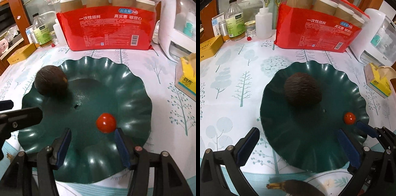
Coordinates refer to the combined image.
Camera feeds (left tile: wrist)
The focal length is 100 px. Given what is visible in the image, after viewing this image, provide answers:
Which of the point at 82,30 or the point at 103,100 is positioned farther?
the point at 82,30

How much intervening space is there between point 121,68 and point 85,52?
15.5 centimetres

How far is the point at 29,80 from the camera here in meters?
0.233

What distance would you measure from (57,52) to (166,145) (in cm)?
41.3

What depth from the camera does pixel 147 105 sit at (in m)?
0.131

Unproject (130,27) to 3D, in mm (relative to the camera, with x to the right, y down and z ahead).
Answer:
(92, -196, 201)

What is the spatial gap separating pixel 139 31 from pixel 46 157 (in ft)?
1.066

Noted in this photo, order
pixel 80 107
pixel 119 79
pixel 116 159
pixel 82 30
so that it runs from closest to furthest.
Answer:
pixel 116 159
pixel 80 107
pixel 119 79
pixel 82 30

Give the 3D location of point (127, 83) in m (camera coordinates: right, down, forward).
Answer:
(0.054, -0.027, 0.168)

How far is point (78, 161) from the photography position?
4.25 inches

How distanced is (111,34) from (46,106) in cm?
24.9

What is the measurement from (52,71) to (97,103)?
0.308 feet

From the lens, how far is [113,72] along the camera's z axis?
0.189 m

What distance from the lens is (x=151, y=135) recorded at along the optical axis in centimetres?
12.7

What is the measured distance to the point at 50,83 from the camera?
0.463 feet

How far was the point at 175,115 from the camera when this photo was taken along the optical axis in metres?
0.139

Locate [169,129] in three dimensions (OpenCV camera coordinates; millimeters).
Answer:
(126, 52, 127)

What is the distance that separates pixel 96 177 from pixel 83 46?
0.320 m

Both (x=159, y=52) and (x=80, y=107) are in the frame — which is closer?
(x=80, y=107)

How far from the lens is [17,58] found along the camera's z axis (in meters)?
0.337

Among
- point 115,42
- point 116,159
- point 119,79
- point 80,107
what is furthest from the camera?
point 115,42

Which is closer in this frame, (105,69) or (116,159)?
(116,159)

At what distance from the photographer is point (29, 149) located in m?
0.107
